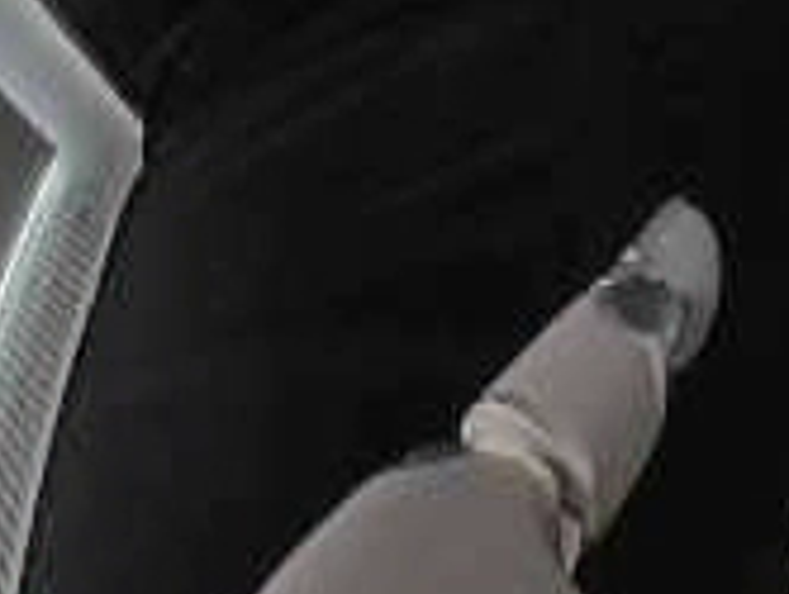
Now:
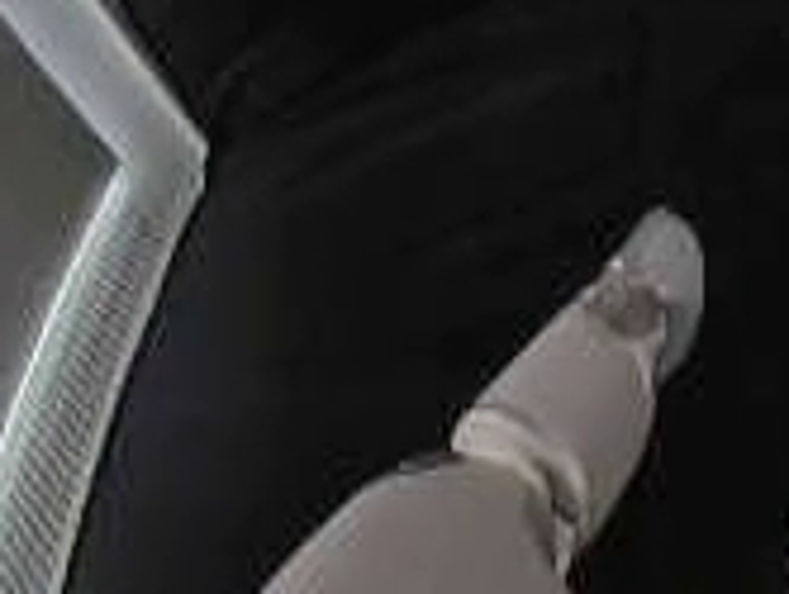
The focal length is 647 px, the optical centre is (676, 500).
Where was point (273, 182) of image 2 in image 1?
[211, 156]
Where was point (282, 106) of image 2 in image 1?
[219, 79]
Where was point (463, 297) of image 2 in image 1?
[403, 250]
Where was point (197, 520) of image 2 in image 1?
[149, 504]
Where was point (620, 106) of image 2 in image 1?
[555, 46]
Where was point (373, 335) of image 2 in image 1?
[314, 297]
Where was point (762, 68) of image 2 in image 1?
out of view
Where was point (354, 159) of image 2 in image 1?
[291, 124]
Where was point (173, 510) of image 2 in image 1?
[126, 497]
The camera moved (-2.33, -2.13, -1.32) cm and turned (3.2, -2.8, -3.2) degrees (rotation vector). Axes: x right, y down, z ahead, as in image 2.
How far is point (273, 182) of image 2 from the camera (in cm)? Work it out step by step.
Match in image 1: (211, 156)
Lens distortion: too large to triangulate
Estimated depth: about 123.0 cm
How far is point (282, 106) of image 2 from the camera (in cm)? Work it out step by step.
Match in image 1: (219, 79)
Lens distortion: too large to triangulate
Estimated depth: about 132.4 cm
